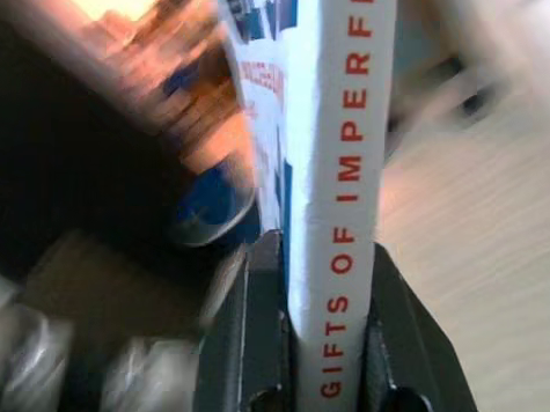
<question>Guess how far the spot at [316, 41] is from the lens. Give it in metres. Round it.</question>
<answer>Estimated at 0.06 metres.</answer>
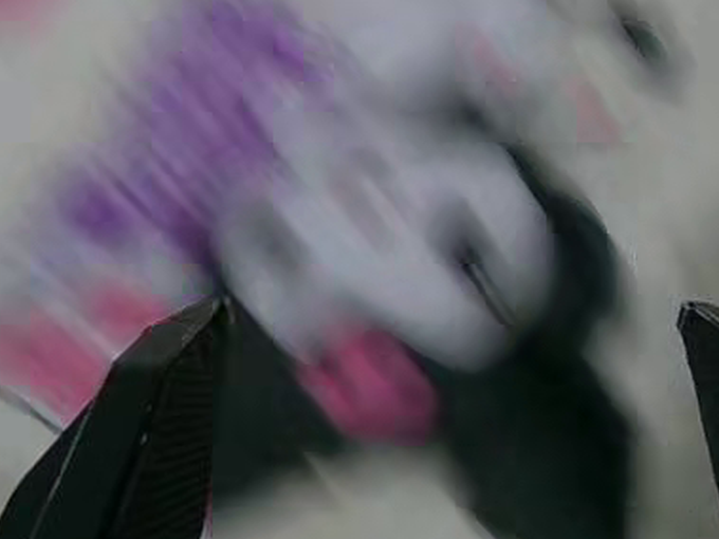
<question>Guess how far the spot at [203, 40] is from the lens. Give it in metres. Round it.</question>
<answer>Estimated at 0.25 metres.</answer>
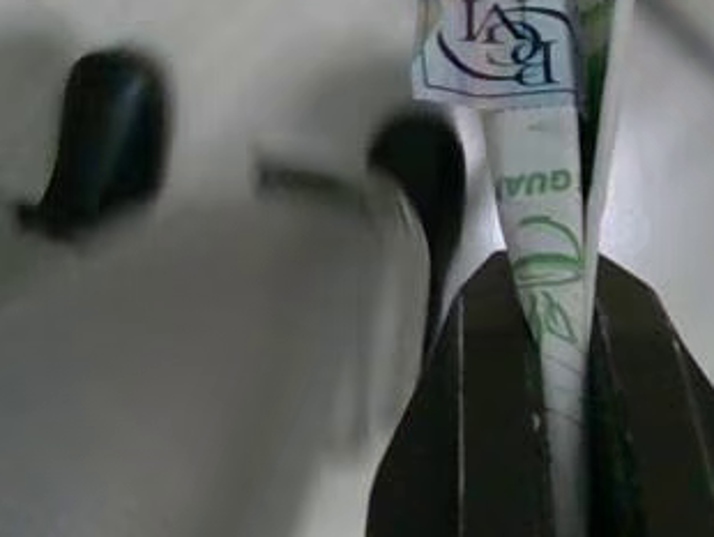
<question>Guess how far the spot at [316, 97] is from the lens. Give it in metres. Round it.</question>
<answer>Estimated at 0.59 metres.</answer>
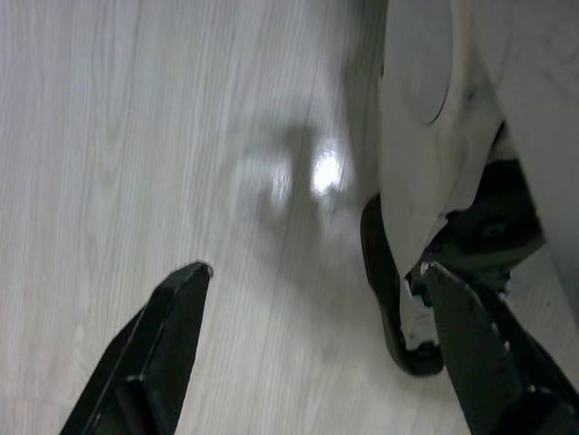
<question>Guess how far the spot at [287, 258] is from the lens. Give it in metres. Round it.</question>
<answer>Estimated at 0.39 metres.</answer>
